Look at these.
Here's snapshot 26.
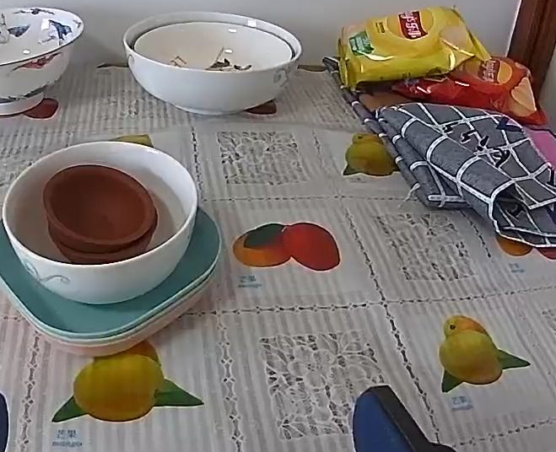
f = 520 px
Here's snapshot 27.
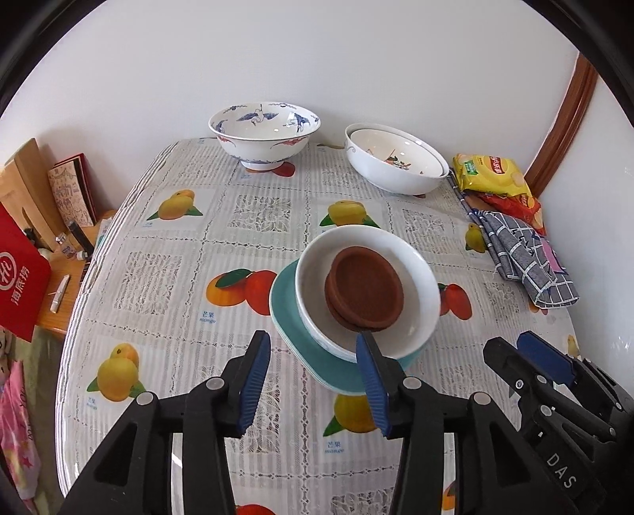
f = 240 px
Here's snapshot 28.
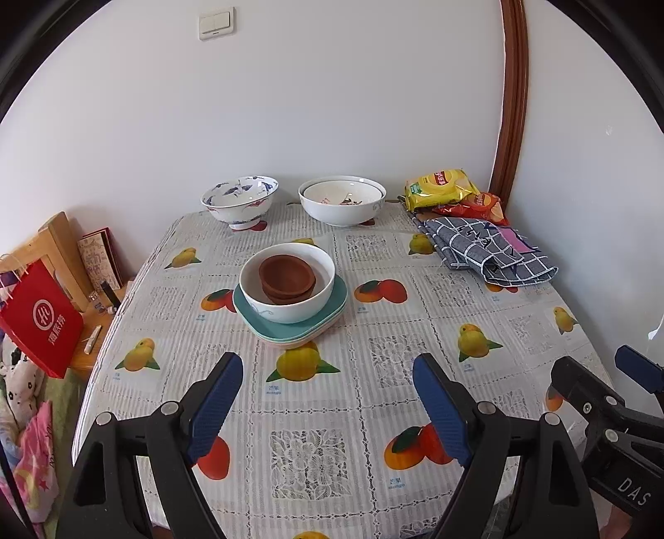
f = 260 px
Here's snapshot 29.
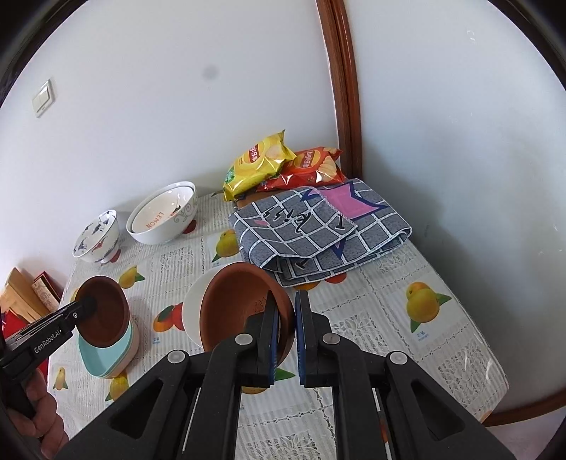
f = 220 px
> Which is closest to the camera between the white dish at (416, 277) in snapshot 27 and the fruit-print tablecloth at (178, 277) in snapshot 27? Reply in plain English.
The white dish is closer.
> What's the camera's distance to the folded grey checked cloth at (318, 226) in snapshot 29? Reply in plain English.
The camera is 357 millimeters from the folded grey checked cloth at (318, 226) in snapshot 29.
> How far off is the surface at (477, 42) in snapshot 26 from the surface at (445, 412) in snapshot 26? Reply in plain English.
approx 448 millimeters
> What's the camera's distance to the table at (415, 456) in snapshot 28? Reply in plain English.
215 millimeters.
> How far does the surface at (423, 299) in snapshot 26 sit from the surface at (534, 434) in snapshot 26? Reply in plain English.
135 millimeters or so.
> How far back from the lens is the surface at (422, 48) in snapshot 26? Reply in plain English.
Depth: 584 millimeters.
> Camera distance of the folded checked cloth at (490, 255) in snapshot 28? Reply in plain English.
357 millimeters, roughly.
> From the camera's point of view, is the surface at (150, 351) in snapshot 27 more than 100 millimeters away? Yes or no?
Yes
